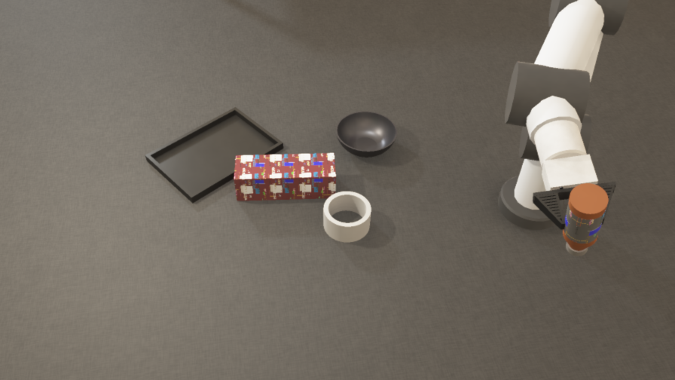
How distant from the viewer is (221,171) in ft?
4.480

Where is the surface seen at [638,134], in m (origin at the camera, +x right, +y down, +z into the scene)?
(0.712, -0.131, 1.485)

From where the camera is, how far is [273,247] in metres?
1.226

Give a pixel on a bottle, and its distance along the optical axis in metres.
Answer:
[584, 217], 0.804 metres

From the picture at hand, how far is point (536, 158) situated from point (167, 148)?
78.6 cm

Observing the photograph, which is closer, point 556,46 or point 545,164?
point 545,164

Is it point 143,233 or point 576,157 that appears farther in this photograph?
point 143,233

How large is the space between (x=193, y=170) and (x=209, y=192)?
3.14 inches

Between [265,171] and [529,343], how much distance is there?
59.9 cm

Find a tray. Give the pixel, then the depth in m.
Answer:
[212,153], 1.405 m

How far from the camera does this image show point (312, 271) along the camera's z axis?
3.898ft

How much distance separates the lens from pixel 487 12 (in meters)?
1.857

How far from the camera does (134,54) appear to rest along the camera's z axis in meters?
1.669

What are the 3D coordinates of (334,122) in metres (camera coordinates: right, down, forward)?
(-0.008, -0.160, 1.493)

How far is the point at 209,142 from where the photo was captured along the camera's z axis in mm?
1429

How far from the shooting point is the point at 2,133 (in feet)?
4.725

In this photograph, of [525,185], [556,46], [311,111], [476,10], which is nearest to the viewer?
[556,46]

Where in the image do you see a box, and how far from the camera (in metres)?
(285,176), 1.270 metres

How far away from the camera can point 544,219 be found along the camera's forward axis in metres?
1.248

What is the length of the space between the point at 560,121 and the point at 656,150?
66.7 centimetres
